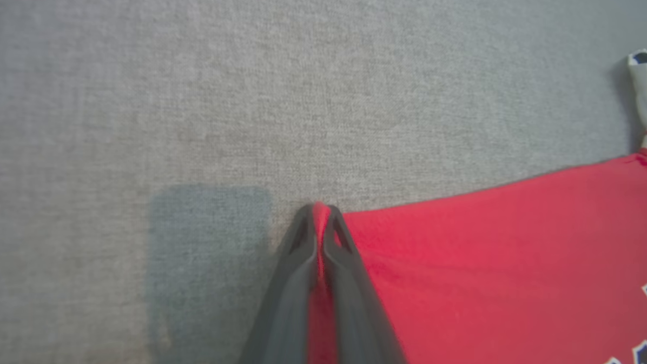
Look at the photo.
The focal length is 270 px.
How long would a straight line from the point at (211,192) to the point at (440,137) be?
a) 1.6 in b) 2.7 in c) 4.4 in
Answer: c)
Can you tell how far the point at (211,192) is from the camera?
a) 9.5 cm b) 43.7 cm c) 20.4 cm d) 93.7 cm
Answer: a)
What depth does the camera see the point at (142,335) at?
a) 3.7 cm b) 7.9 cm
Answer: b)
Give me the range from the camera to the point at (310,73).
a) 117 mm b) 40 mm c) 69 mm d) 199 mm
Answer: a)
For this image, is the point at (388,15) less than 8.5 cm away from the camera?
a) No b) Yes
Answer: a)
